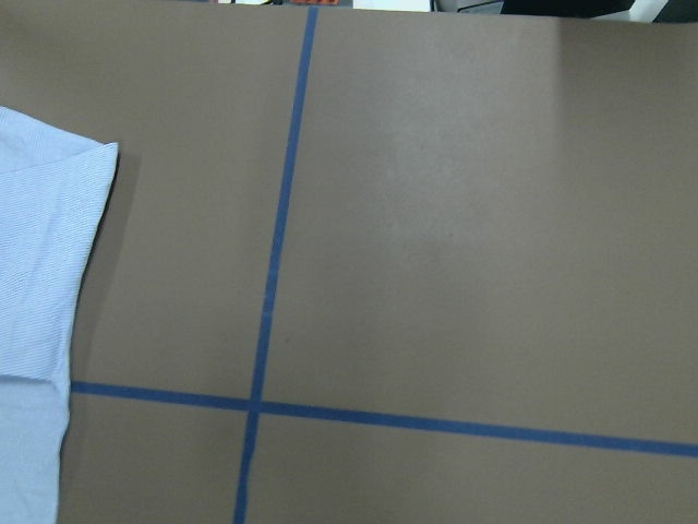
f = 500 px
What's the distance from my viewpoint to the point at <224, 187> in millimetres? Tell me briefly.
The point at <224, 187> is at a depth of 477 mm.
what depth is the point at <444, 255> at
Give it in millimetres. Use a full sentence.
In this image, the depth of the point at <444, 255> is roughly 447 mm.
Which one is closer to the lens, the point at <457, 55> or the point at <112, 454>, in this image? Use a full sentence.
Between the point at <457, 55> and the point at <112, 454>, the lens is nearest to the point at <112, 454>.
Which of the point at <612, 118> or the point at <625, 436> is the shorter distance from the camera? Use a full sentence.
Checking the point at <612, 118> against the point at <625, 436>, the one with less depth is the point at <625, 436>.
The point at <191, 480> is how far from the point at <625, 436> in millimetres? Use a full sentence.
The point at <625, 436> and the point at <191, 480> sit about 352 mm from each other.
